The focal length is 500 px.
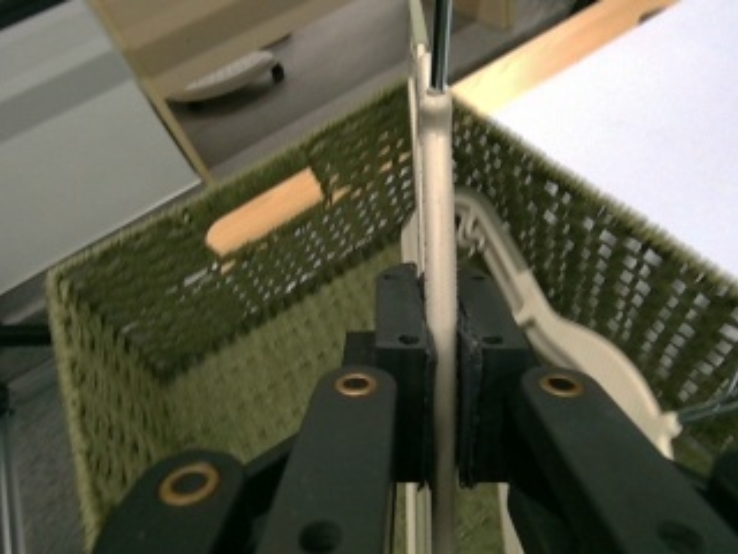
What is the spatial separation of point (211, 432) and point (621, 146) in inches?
15.26

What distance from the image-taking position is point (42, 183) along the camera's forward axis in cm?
125.4

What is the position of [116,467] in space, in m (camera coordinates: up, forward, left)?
(-0.087, 0.230, 0.115)

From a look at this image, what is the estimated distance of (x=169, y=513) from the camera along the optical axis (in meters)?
0.053

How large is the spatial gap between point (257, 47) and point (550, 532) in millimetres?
1503

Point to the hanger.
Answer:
(441,231)

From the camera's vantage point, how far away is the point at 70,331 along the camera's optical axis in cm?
26.3

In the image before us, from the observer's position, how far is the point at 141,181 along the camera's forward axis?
1.389 m

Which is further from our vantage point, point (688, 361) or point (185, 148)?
point (185, 148)

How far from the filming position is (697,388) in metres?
0.238

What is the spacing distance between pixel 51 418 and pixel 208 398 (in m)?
1.071

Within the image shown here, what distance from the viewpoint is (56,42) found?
1098 millimetres

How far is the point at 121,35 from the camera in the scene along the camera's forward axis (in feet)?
3.904

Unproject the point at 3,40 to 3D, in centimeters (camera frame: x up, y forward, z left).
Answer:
(49.3, 105.0, 76.1)

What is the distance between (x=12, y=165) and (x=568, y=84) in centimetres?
126.5

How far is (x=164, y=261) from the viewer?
0.313m

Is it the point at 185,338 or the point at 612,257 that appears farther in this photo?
the point at 185,338

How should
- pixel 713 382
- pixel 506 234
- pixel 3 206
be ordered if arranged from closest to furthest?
pixel 713 382
pixel 506 234
pixel 3 206
